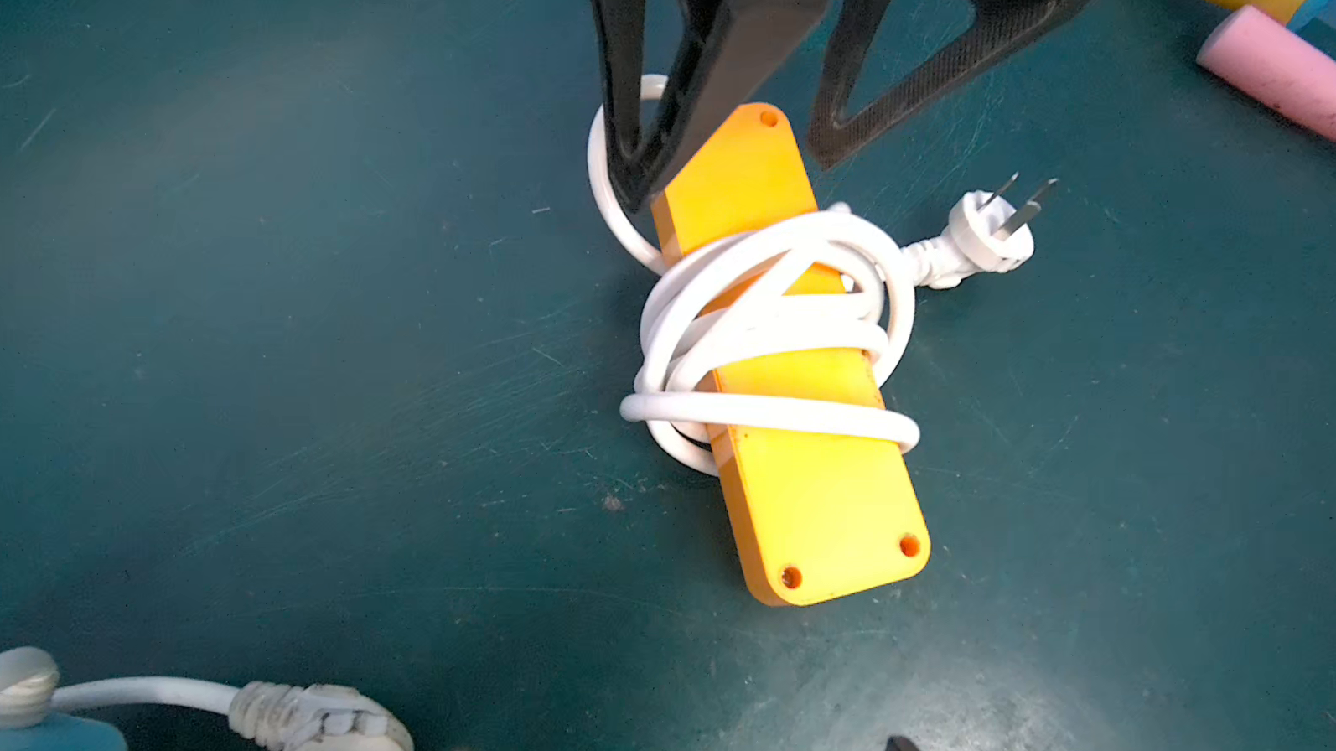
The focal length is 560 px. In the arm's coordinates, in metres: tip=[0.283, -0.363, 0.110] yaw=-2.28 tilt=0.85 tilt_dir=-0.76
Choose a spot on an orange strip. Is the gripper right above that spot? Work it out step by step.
Orange strip: at (823, 489)
Where the gripper would land: (659, 708)
Error right in the picture ~ 0.045 m
Error up in the picture ~ 0.055 m
Picture right, in the arm's axes = (cos(yaw), sin(yaw)) = (cos(-2.28), sin(-2.28)) = (-0.651, -0.759)
Picture up, in the arm's axes = (-sin(yaw), cos(yaw)) = (0.759, -0.651)
Move = error right * picture right + error up * picture up = 0.045 * (-0.651, -0.759) + 0.055 * (0.759, -0.651) = (0.012, -0.070) m
New position = tip + move = (0.283, -0.363) + (0.012, -0.070) = (0.295, -0.433) m
Length of the move = sqrt(0.012**2 + (-0.070)**2) = 0.071 m
Lined up (within 0.02 m)? 0.071 >= 0.02, so no
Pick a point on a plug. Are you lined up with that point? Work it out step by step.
Plug: at (981, 236)
Where the gripper would land: (659, 708)
Error right in the picture ~ 0.122 m
Error up in the picture ~ 0.153 m
Picture right, in the arm's axes = (cos(yaw), sin(yaw)) = (cos(-2.28), sin(-2.28)) = (-0.651, -0.759)
Picture up, in the arm's axes = (-sin(yaw), cos(yaw)) = (0.759, -0.651)
Move = error right * picture right + error up * picture up = 0.122 * (-0.651, -0.759) + 0.153 * (0.759, -0.651) = (0.037, -0.192) m
New position = tip + move = (0.283, -0.363) + (0.037, -0.192) = (0.320, -0.555) m
Length of the move = sqrt(0.037**2 + (-0.192)**2) = 0.196 m
Lined up (within 0.02 m)? 0.196 >= 0.02, so no
